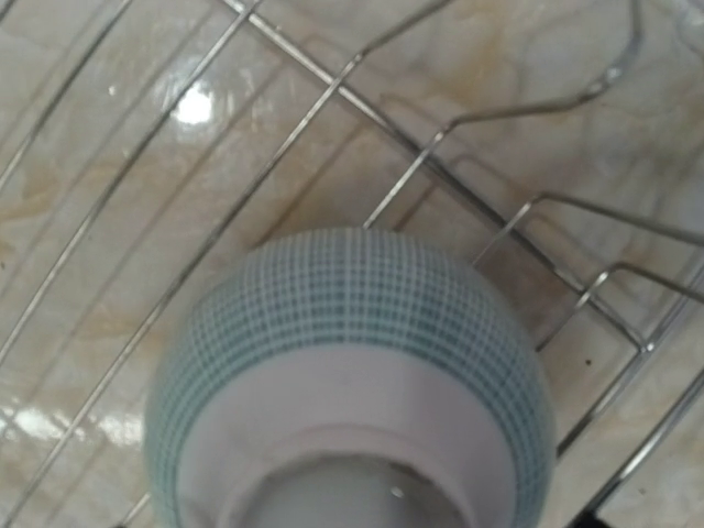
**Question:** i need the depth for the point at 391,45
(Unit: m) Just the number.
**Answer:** 0.167

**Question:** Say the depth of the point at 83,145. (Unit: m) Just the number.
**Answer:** 0.169

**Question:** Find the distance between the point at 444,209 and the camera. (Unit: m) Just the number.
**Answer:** 0.173

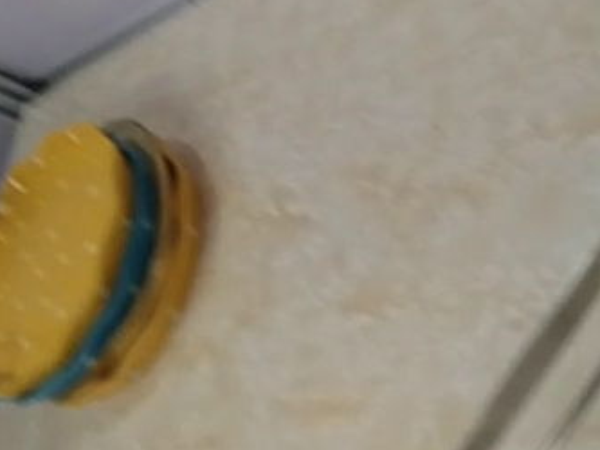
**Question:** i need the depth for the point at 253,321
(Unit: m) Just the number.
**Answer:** 0.515

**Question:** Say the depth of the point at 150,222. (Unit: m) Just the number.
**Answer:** 0.560

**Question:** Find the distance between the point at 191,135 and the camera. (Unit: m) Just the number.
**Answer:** 0.639

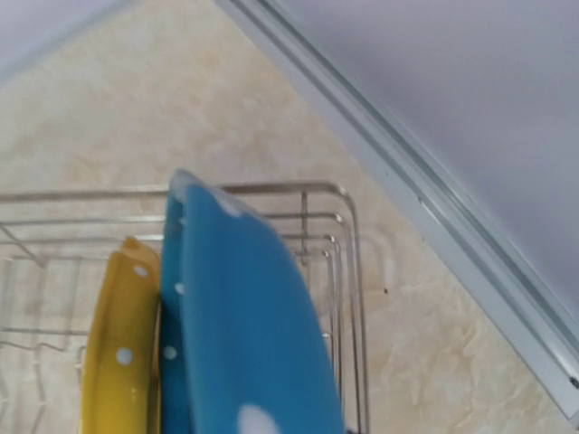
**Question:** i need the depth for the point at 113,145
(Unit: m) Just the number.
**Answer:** 0.428

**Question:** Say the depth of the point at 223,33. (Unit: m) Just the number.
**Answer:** 0.471

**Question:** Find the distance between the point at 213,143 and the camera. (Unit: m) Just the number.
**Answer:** 0.423

